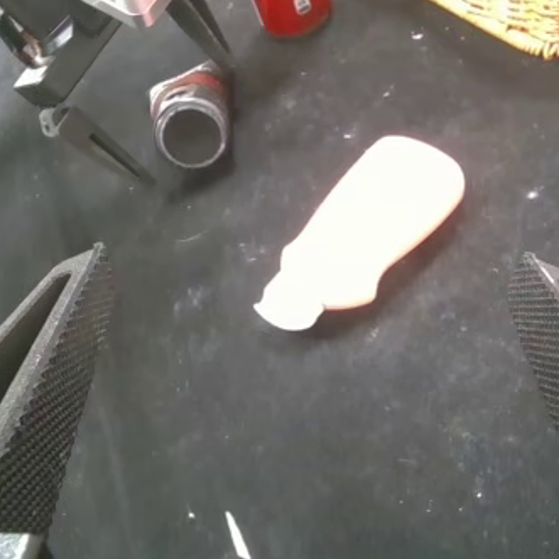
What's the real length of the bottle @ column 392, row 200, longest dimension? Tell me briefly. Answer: My estimate is 4.7 in.
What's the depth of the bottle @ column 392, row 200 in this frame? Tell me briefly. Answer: Approximately 10.6 in.
